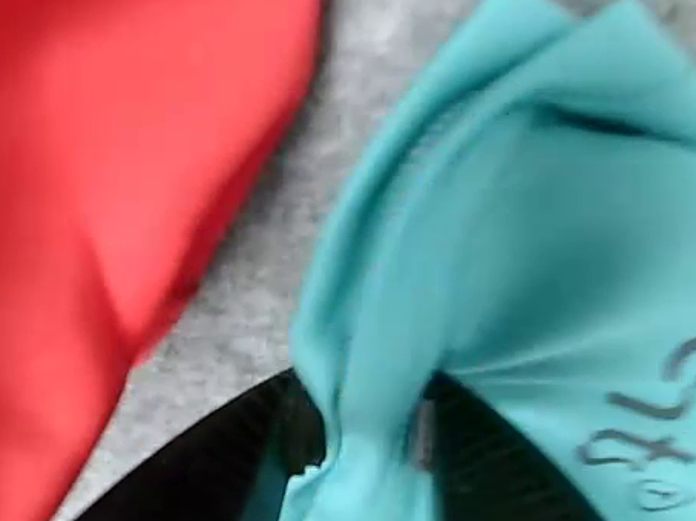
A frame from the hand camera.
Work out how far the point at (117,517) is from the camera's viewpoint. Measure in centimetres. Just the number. 8.9
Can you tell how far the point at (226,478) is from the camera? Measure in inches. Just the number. 3.8
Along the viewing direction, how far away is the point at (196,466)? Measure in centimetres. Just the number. 9.9
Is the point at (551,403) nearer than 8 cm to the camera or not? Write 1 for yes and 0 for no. 0
